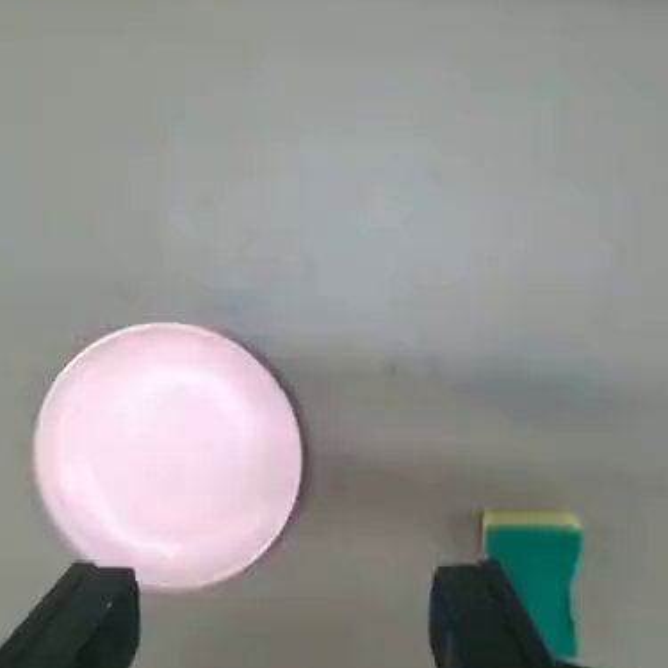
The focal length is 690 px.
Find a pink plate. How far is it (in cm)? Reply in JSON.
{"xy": [168, 433], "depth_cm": 52.1}
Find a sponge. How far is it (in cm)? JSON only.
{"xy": [535, 547], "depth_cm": 48.6}
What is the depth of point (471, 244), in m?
0.49
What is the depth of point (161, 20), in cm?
49.4
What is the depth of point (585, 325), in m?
0.49
